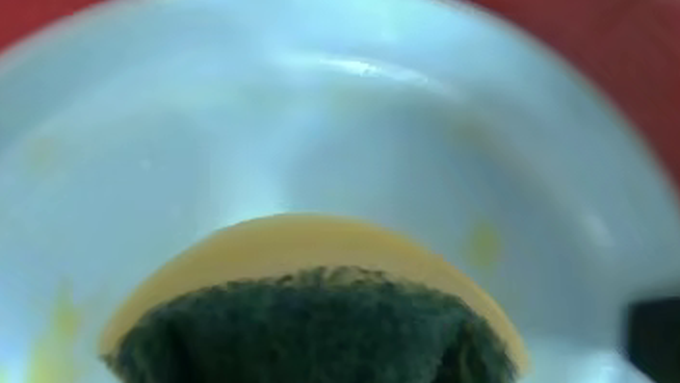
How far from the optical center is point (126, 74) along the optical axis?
12.4 cm

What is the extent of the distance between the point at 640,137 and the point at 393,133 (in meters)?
0.07

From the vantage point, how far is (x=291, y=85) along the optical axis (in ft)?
0.45

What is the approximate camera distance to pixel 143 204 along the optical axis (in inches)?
4.92

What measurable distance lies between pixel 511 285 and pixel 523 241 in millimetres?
11

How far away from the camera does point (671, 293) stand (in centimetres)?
16.5

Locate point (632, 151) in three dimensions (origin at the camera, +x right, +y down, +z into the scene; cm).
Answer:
(7.5, -1.0, 16.3)

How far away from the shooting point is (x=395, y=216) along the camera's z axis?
14.5 cm

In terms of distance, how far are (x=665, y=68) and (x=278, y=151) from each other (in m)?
0.12

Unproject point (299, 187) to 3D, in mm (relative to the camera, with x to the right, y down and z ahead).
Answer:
(-9, -1, 138)

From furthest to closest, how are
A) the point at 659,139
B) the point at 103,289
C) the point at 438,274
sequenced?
the point at 659,139 → the point at 438,274 → the point at 103,289

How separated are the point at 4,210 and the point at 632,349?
0.15 meters

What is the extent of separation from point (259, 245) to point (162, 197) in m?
0.02

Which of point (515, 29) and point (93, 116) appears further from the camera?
point (515, 29)

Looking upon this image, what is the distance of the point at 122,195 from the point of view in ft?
0.41

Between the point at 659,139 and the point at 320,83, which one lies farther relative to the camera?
the point at 659,139

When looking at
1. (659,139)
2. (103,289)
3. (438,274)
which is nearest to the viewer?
(103,289)

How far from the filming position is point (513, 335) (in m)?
0.15

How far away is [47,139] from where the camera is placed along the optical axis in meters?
0.12

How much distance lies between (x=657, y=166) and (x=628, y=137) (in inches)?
0.65

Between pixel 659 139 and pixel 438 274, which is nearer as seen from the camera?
pixel 438 274

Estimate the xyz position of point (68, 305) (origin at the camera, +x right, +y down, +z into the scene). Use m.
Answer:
(-0.053, 0.022, 0.118)

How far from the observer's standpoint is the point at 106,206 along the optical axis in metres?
0.12
